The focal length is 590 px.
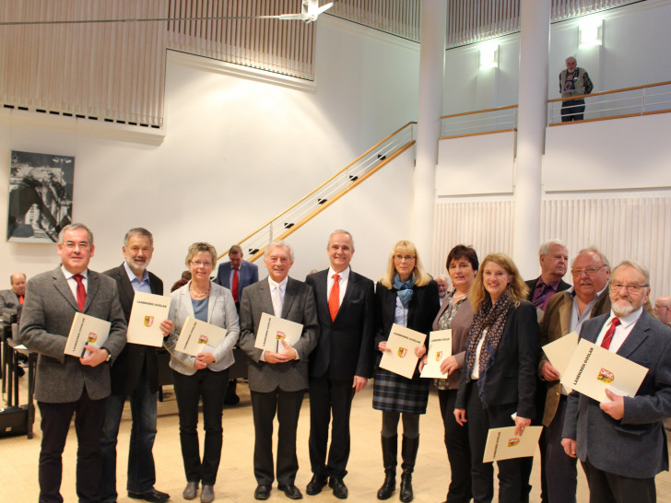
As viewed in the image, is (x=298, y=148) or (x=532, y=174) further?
(x=298, y=148)

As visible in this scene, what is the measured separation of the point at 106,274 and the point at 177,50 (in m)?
7.03

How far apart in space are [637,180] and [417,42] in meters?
6.15

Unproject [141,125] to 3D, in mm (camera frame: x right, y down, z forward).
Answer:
(-3061, -1985, 9250)

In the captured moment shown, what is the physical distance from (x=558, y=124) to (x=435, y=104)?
227 centimetres

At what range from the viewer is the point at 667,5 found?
10.1m

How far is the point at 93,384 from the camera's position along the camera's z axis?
310 centimetres

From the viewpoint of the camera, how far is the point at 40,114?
8273 millimetres

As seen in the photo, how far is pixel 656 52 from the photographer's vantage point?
10.2 metres

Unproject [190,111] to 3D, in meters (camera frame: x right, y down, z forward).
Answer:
(-2.41, -2.32, 9.74)

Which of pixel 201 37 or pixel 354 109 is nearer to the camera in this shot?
pixel 201 37

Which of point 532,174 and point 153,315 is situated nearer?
point 153,315

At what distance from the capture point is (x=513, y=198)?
9578 millimetres

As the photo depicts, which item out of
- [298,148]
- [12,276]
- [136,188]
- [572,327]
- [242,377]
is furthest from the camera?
[298,148]

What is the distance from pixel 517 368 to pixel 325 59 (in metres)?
9.34

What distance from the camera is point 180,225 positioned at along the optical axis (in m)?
9.59

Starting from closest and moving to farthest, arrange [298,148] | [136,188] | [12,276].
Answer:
1. [12,276]
2. [136,188]
3. [298,148]

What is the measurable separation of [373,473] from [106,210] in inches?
248

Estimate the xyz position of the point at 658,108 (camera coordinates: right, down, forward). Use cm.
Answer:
(577, -256, 1047)

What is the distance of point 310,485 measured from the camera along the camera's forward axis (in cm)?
390

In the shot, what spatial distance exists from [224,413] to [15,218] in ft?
14.5

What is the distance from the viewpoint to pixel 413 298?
3.77 m

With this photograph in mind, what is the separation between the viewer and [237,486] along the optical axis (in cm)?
405
